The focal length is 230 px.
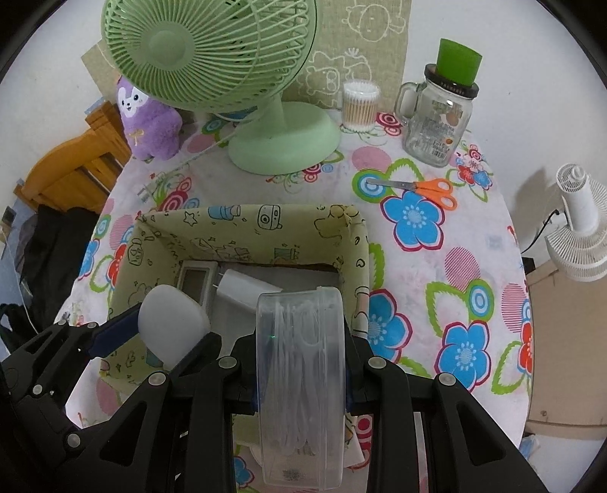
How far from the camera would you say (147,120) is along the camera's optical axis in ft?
0.90

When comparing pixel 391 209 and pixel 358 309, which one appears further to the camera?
pixel 391 209

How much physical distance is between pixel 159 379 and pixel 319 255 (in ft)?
0.52

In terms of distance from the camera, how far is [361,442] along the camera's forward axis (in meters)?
0.17

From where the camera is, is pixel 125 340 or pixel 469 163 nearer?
pixel 125 340

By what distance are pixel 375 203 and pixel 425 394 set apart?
0.793 ft

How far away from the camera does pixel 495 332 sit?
0.632 ft

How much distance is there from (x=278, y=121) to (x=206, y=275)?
0.760ft

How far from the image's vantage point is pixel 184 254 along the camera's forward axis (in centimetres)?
22.9

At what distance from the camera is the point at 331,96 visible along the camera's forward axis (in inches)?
13.47

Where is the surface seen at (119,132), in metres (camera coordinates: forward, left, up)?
(0.335, 0.398, 0.277)

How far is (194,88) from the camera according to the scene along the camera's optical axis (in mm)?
148

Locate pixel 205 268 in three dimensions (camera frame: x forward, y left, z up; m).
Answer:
(0.227, 0.099, -0.009)

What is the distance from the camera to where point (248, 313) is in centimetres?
22.5

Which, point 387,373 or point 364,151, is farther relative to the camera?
point 364,151

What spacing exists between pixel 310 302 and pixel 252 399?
0.04 meters

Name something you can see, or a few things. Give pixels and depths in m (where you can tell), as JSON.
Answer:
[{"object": "clear case", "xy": [302, 364]}, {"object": "floral table", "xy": [455, 243], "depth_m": 0.240}]

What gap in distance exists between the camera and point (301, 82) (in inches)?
12.55
